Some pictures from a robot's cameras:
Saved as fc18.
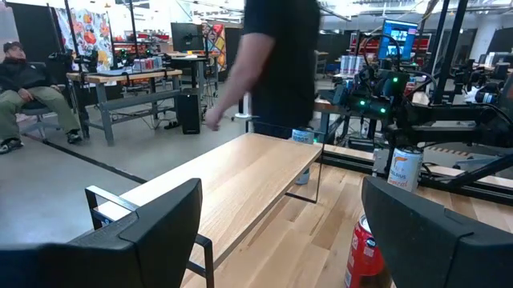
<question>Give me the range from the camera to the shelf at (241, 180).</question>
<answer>44 cm</answer>
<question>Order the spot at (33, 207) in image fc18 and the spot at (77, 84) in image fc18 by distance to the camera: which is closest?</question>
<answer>the spot at (33, 207) in image fc18</answer>
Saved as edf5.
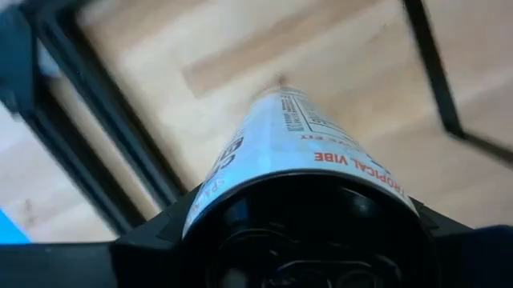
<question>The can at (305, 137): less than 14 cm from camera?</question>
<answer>yes</answer>
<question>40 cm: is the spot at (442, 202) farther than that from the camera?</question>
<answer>no</answer>
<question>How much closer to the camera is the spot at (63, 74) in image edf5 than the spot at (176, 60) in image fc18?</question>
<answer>391 cm</answer>
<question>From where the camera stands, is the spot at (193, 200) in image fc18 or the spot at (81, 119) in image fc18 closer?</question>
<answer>the spot at (193, 200) in image fc18</answer>
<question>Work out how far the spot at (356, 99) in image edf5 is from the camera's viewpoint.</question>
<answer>19 cm</answer>
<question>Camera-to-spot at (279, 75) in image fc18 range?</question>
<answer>98 cm</answer>
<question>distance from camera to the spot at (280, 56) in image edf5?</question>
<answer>18 cm</answer>
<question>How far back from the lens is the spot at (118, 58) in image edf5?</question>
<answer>20 cm</answer>
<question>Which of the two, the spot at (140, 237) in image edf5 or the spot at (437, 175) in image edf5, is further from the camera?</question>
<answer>the spot at (437, 175) in image edf5</answer>
